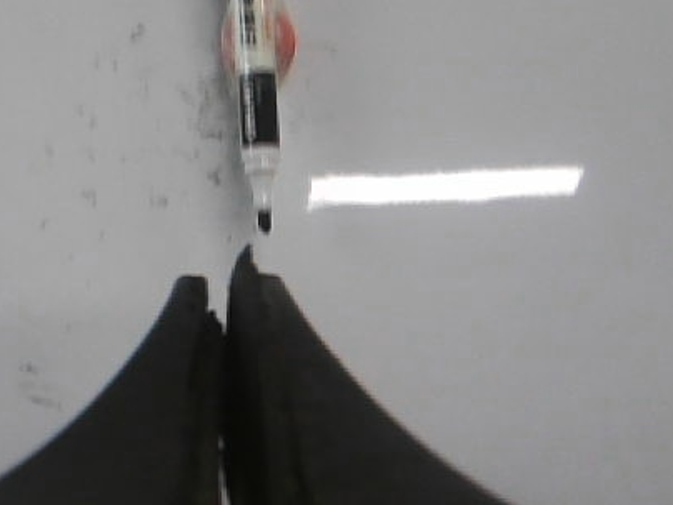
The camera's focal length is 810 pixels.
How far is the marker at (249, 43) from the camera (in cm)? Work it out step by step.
Physical span ≈ 2.1 cm
Edge pixels: (222, 44), (275, 43)
Span in the image = sqrt((275 - 222)^2 + (44 - 43)^2) = 53 px
Depth = focal length * physical span / span in the image = 810 * 2.1 / 53 = 32.1 cm
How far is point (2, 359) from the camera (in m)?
0.320
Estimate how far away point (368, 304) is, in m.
0.318
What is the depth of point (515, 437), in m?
0.311
